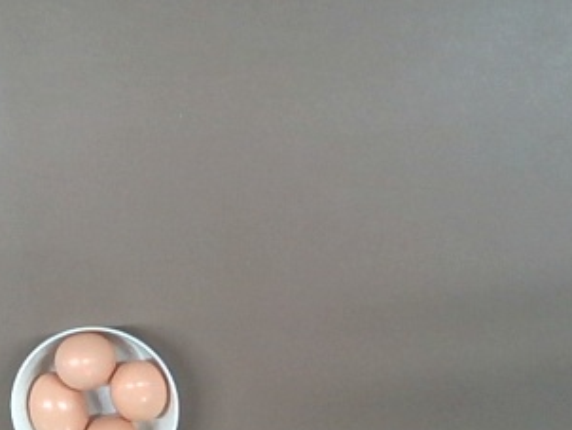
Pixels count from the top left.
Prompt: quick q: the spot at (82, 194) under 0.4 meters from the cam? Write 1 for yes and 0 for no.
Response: 0

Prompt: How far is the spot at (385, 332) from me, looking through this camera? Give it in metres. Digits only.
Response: 0.566

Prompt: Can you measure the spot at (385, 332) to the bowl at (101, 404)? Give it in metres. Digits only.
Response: 0.220

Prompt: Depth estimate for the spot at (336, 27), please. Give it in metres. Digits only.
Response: 0.545

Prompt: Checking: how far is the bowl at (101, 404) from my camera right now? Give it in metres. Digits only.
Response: 0.521

